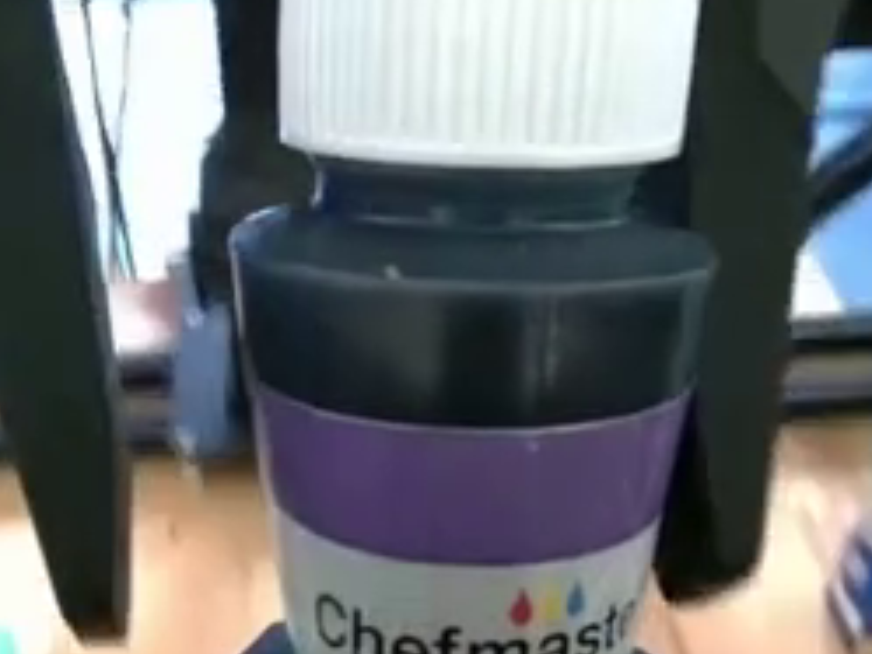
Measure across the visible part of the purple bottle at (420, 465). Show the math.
Real span ≈ 2.7 cm
Opposite edges: (264, 465), (670, 465)
Span in the image = 670 − 264 = 406 px
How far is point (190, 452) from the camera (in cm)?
61.4
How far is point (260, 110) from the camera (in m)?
0.493
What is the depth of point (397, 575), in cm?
7.4
